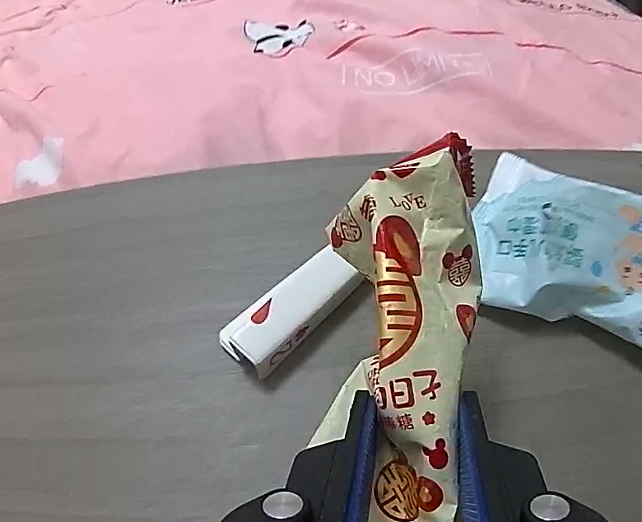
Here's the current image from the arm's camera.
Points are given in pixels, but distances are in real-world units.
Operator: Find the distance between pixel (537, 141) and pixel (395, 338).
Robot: I'd say 34.2 cm.
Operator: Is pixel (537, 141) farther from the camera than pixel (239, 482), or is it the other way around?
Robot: That's pixel (537, 141).
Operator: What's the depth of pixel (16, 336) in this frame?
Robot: About 20.7 cm.
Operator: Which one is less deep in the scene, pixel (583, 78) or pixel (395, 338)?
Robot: It looks like pixel (395, 338) is nearer.
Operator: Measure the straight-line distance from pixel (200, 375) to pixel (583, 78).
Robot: 46.3 cm
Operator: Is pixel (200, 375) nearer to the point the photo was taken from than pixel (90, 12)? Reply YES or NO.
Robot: YES
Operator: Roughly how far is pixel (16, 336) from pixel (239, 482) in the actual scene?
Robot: Approximately 13.3 cm.
